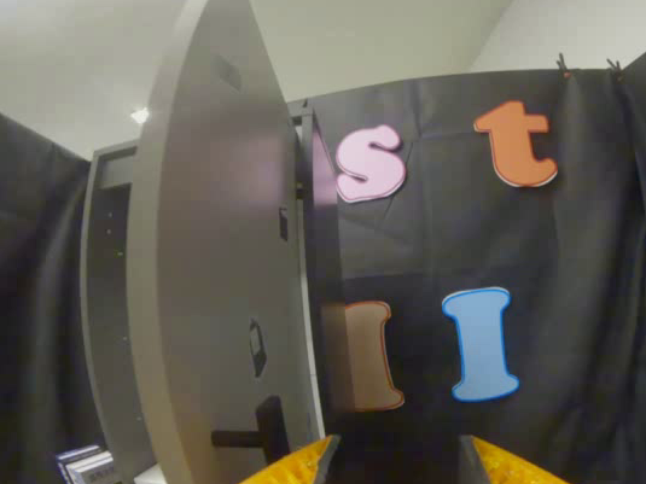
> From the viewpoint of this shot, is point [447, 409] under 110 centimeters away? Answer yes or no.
Yes.
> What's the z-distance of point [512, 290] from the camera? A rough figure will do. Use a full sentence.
Point [512, 290] is at a depth of 0.79 meters.
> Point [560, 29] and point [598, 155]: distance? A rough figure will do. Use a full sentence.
The segment joining point [560, 29] and point [598, 155] has a length of 0.80 meters.
